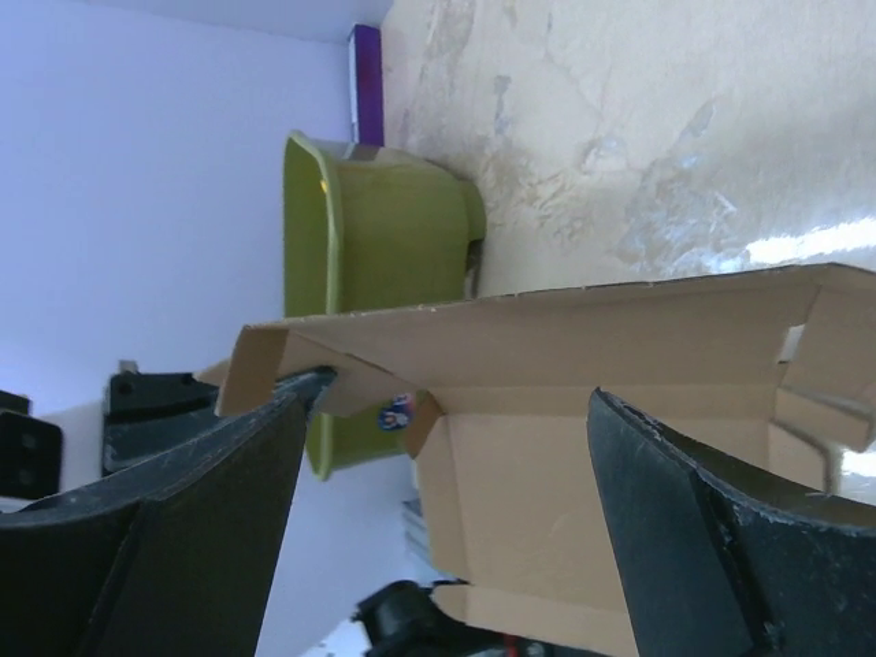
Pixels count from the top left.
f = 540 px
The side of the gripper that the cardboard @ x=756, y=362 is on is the right.
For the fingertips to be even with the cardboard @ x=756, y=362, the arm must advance 2.3 inches.
